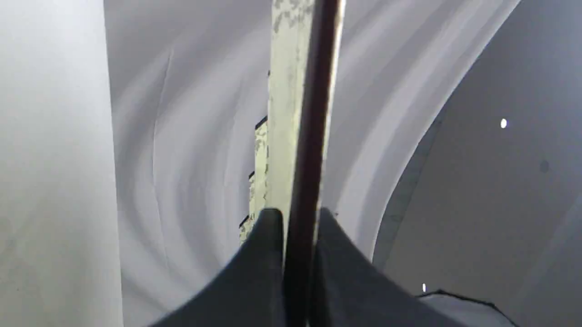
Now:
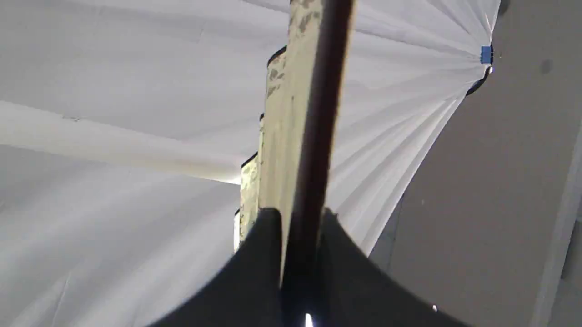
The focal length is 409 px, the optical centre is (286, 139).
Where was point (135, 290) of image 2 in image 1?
[240, 70]
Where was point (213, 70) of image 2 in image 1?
out of view
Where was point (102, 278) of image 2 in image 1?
[208, 55]
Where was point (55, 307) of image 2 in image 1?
[165, 82]
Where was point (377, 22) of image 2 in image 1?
out of view
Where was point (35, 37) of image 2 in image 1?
out of view
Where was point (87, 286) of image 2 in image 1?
[194, 62]
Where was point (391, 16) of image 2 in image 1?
out of view
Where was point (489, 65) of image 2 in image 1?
out of view
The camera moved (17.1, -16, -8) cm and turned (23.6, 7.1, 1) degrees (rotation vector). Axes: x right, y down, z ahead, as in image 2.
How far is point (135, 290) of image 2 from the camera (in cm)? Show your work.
Same point in image 1: (240, 70)
Lens distortion: small
With the camera's turn undone = (240, 70) rotated by (-23.6, -7.1, -1) degrees = (186, 243)
Disparity in x = 186 − 135 = 51 px
Pixels from centre = 186 − 286 = -100 px
Depth = (focal length × move right − pixels from centre × move ahead) ÷ disparity = (409 × 17.1 − (-100) × (-8)) ÷ 51 = (6993.9 − 800) ÷ 51 = 6193.9 ÷ 51 = 121.4 cm
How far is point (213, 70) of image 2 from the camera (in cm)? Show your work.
Same point in image 1: out of view, so can't triangulate
Depth by eye ≈ 103.6 cm
